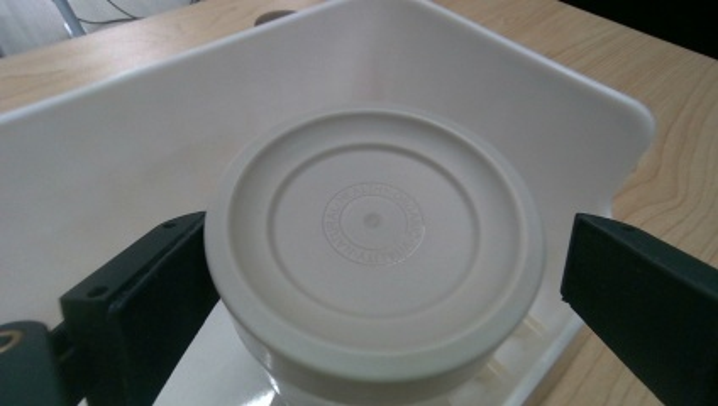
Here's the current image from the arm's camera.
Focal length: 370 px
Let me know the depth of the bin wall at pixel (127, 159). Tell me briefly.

Somewhere near 13.0 centimeters.

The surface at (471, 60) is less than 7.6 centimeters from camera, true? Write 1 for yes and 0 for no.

0

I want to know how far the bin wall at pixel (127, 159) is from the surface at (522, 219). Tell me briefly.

It comes to 13.0 centimeters.

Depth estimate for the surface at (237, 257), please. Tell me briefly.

7.8 centimeters.

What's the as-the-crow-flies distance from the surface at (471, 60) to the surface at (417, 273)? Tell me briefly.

They're about 10.3 centimeters apart.

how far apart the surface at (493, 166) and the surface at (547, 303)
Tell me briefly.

Roughly 8.8 centimeters.

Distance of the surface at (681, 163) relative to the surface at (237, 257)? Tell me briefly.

I'd say 27.9 centimeters.

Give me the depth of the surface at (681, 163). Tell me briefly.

23.1 centimeters.

